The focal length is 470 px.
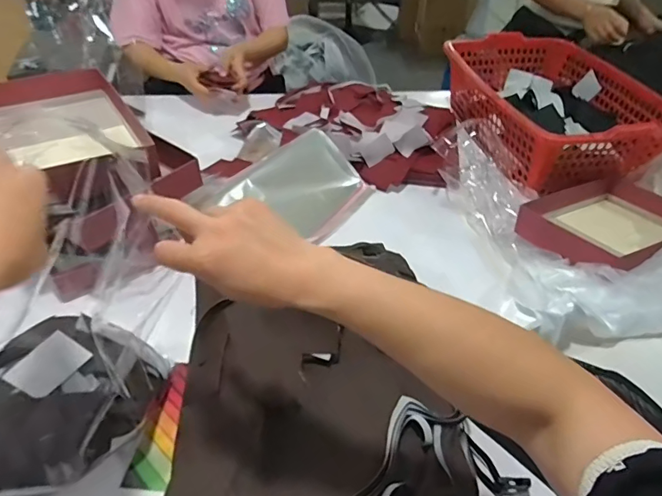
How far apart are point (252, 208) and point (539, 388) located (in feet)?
0.85

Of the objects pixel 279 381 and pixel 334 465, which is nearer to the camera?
pixel 334 465

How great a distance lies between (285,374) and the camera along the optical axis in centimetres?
61.6

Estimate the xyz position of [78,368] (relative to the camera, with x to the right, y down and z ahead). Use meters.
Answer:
(-0.281, 0.135, 0.551)

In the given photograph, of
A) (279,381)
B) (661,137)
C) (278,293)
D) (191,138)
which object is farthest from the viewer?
(191,138)

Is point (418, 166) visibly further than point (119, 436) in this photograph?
Yes

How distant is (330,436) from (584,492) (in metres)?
0.35

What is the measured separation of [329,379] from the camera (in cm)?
63.4

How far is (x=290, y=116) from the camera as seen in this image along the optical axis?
1161 millimetres

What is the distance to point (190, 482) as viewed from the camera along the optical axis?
518 mm

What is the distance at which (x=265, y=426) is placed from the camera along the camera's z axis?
1.860ft

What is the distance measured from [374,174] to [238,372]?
0.55 m

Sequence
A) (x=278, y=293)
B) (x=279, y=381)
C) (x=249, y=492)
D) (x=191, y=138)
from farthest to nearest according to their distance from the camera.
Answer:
(x=191, y=138) → (x=279, y=381) → (x=249, y=492) → (x=278, y=293)

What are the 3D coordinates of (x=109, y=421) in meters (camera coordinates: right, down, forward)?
(-0.243, 0.192, 0.542)

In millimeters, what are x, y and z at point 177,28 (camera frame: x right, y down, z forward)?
(-425, -613, 1348)

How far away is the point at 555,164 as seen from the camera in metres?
0.94

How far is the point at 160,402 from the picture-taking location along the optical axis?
64.5cm

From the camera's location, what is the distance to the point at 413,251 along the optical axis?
0.97 m

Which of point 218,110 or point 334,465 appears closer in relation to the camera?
point 334,465

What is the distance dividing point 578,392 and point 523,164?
766mm

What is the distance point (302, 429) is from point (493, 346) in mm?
319

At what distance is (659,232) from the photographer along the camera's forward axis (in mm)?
909

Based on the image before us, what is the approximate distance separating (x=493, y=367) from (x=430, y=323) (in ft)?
0.18
